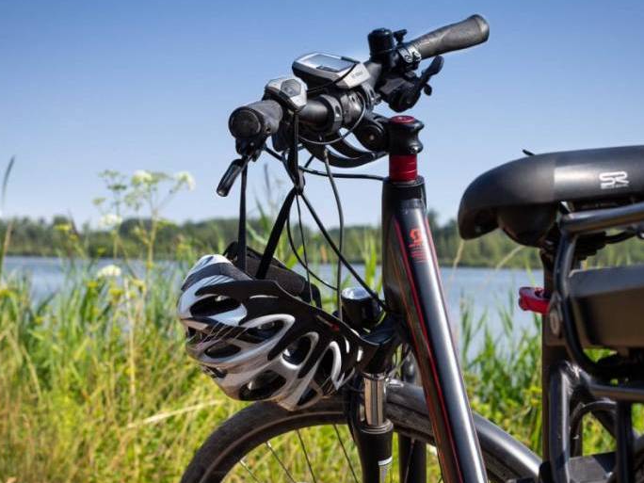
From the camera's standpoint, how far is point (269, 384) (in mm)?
1522

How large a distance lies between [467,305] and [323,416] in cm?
207

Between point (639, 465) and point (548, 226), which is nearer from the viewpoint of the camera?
point (639, 465)

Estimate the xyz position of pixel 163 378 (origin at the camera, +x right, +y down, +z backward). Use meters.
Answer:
(-0.60, 0.51, -3.42)

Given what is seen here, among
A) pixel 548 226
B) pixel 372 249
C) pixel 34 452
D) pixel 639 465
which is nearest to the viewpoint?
pixel 639 465

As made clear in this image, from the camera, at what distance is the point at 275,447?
10.1ft

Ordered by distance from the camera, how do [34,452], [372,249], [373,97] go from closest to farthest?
[373,97] < [34,452] < [372,249]

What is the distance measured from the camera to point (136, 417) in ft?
10.4

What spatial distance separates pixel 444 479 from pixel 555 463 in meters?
0.22

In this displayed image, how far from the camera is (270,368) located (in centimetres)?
148

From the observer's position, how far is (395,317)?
157 cm

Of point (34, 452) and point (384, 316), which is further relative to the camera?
point (34, 452)

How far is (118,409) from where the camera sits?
3.17 meters

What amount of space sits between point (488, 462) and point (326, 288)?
199cm

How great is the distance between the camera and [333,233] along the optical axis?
363cm

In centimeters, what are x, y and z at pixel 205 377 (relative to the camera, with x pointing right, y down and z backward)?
(-45, 52, -347)

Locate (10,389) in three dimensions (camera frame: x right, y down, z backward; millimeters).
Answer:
(-1120, 532, -3263)

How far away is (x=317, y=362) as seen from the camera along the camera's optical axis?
4.96ft

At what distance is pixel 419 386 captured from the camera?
1.72 meters

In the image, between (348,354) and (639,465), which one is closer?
(639,465)

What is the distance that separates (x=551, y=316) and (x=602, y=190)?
230mm

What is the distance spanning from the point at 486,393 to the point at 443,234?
3.25 ft

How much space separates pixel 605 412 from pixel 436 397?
30cm
